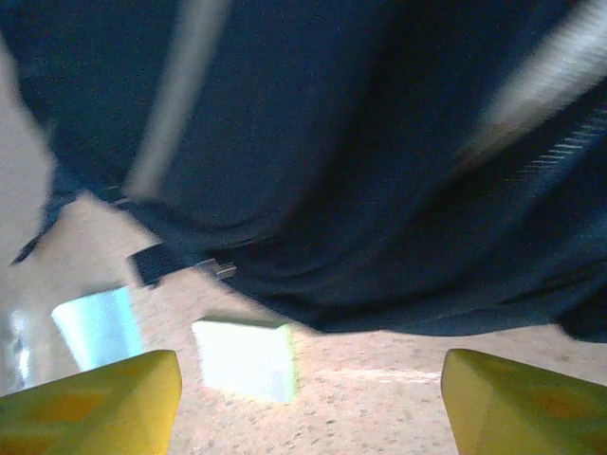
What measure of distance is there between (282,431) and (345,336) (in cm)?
9.5

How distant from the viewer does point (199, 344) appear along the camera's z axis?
0.959 feet

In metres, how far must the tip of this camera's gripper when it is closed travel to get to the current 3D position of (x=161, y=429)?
0.037

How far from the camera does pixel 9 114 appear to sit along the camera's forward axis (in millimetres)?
396

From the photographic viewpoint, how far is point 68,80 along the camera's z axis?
0.151m

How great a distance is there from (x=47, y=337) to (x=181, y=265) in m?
0.266

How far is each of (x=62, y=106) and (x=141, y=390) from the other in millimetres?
138

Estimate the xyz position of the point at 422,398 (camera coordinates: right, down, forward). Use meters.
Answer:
(0.065, 0.093, 0.204)

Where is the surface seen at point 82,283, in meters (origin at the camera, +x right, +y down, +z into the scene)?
(-0.223, 0.053, 0.369)

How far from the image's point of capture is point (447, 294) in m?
0.125

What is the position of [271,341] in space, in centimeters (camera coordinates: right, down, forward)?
(-2.2, 7.4, 24.8)

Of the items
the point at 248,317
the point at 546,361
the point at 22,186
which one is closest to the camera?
the point at 546,361

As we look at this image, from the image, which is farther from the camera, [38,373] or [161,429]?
[38,373]

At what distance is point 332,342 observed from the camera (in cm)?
22.9

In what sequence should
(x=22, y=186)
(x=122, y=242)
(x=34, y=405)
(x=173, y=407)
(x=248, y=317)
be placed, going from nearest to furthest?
(x=34, y=405)
(x=173, y=407)
(x=248, y=317)
(x=122, y=242)
(x=22, y=186)

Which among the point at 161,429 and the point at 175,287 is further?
the point at 175,287

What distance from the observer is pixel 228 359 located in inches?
10.78

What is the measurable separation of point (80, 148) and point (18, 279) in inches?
15.36

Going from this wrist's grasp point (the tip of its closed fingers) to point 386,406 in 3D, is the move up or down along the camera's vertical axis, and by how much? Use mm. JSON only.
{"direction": "down", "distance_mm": 68}

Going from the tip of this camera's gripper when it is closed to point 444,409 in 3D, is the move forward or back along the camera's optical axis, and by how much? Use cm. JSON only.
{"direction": "forward", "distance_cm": 10.5}

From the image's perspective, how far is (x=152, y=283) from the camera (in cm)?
30.4

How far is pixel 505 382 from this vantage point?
0.070 meters

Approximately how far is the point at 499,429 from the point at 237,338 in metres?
0.218

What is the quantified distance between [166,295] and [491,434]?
0.279m

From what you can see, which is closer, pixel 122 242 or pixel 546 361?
pixel 546 361

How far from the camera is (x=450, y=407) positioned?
0.088 metres

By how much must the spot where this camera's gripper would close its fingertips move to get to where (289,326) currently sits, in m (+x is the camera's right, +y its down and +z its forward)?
(-0.011, 0.028, 0.150)
